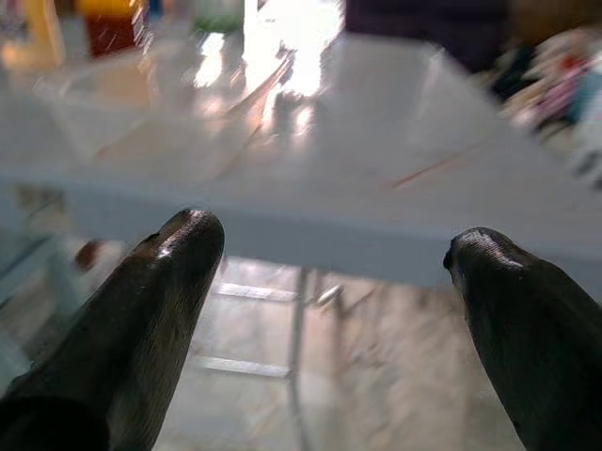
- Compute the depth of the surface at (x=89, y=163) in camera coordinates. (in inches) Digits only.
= 9.5
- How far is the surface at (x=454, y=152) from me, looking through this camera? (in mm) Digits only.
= 325
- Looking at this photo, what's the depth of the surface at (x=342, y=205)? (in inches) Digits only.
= 9.1
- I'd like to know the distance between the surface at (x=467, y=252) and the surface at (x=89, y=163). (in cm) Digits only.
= 23.3
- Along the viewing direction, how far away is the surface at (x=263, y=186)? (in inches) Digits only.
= 9.3
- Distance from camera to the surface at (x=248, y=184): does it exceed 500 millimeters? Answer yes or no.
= No
